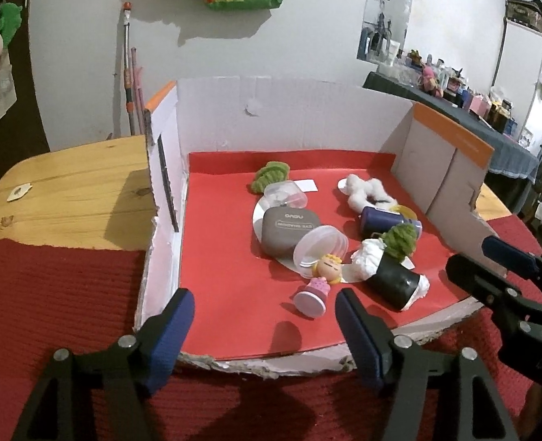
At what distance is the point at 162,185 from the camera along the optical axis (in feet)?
0.555

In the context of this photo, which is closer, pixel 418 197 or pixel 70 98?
pixel 418 197

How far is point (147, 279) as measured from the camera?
0.111 meters

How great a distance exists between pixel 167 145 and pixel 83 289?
0.437 feet

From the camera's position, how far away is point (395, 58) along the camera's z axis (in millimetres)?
1012

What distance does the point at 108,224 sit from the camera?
8.20 inches

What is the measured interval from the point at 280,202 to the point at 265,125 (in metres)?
0.087

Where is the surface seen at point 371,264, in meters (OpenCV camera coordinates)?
(0.073, 0.031, 0.168)

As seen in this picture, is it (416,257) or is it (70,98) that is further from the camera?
(70,98)

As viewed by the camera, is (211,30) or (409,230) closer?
(409,230)

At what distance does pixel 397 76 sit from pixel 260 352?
1.393 metres

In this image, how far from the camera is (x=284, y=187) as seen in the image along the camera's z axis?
0.233 m

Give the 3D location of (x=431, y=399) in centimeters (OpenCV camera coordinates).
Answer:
(11.1, 12.1, 11.0)

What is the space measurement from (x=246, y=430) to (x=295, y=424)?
28mm

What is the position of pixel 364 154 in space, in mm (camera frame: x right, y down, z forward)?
(117, -82, 288)

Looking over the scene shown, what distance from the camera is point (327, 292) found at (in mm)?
156

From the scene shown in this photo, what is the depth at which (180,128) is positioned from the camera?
8.87 inches

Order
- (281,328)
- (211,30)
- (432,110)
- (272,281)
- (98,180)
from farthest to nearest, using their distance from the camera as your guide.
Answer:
(211,30) > (98,180) > (432,110) > (272,281) > (281,328)

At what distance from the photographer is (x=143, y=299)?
10.2 cm

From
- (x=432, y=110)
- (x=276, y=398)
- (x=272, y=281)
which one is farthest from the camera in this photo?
(x=432, y=110)

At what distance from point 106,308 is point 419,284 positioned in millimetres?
227

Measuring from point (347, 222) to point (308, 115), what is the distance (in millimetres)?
121

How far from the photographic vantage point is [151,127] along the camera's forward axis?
11.9cm
